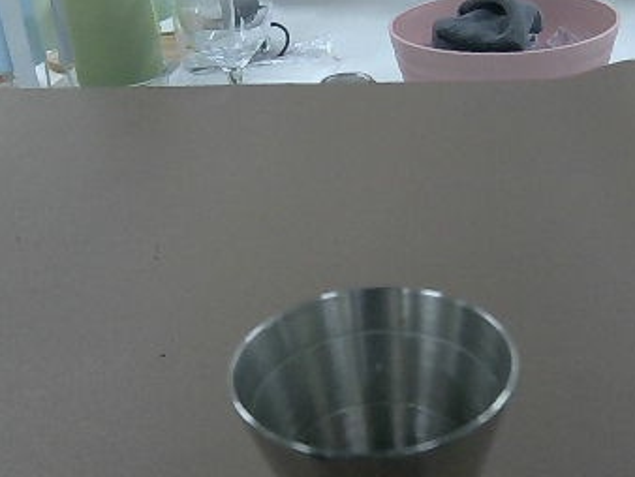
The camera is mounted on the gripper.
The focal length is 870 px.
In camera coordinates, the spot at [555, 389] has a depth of 0.31 m.
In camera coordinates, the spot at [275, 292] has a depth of 0.39 m.
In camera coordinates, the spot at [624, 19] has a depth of 1.03 m.
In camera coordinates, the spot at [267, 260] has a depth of 0.41 m.
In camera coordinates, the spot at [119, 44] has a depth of 0.70 m.
